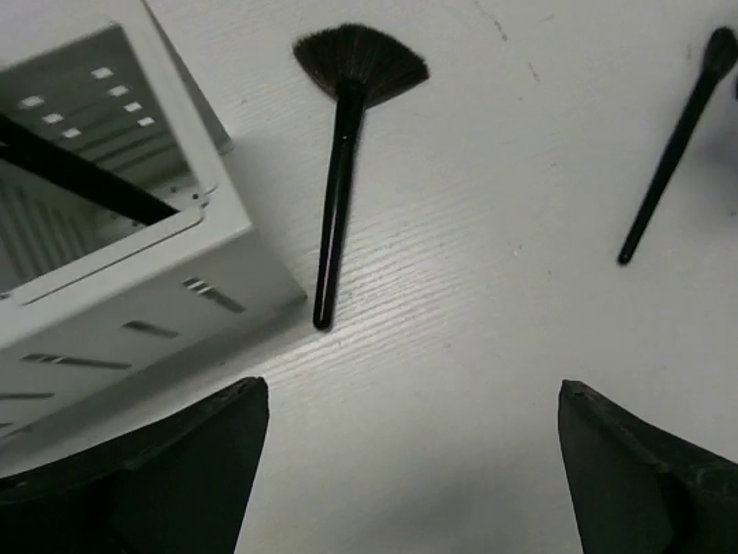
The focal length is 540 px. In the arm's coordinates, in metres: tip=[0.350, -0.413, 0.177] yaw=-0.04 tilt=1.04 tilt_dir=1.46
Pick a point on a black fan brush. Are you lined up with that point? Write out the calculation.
Black fan brush: pixel (355, 63)
Spot straight below the gripper: (391, 401)
Error right in the picture ≈ -0.024 m
Error up in the picture ≈ 0.202 m
Picture right, in the arm's axes = (cos(yaw), sin(yaw)) = (cos(-0.04), sin(-0.04)) = (0.999, -0.040)
Picture up, in the arm's axes = (-sin(yaw), cos(yaw)) = (0.040, 0.999)
Move = error right · picture right + error up · picture up = -0.024 · (0.999, -0.040) + 0.202 · (0.040, 0.999) = (-0.016, 0.203) m
New position = tip + move = (0.350, -0.413) + (-0.016, 0.203) = (0.334, -0.210) m
Length of the move = √((-0.016)² + 0.203²) = 0.204 m
Lined up (within 0.02 m)? 0.204 ≥ 0.02, so no
